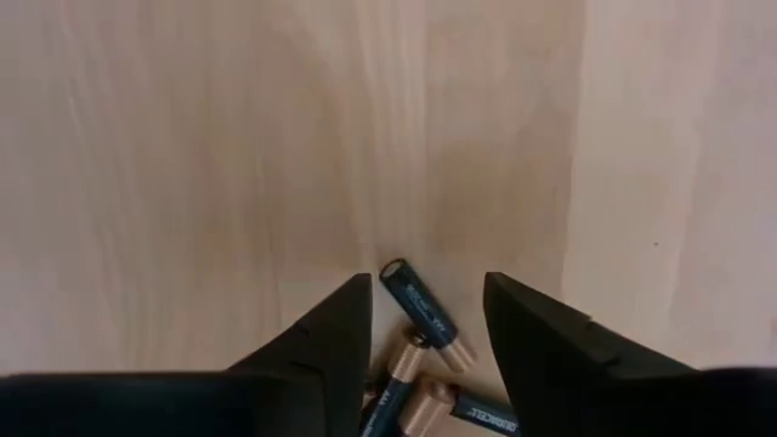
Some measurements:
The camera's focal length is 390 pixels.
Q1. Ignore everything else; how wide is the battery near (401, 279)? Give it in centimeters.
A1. For the battery near (401, 279), the width is 1.0 cm.

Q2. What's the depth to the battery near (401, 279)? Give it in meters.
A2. From where the picture was taken, the battery near (401, 279) is about 0.118 m away.

